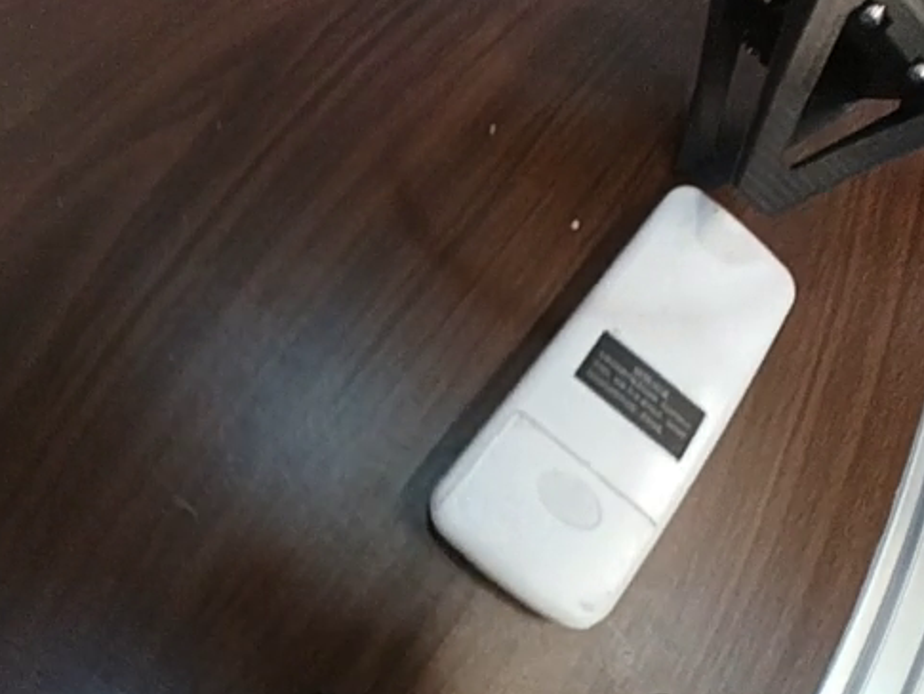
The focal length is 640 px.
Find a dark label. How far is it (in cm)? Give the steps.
Position in the image: (612, 370)
Opposite edges: (590, 353), (692, 436)
Span in the image = sqrt((692 - 590)**2 + (436 - 353)**2) = 132 px
Physical span ~ 3.6 cm
Distance = focal length * physical span / span in the image = 640 * 3.6 / 132 = 17.5 cm
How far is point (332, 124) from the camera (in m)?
0.187
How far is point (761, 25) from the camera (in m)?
0.185
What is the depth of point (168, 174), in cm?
17.1
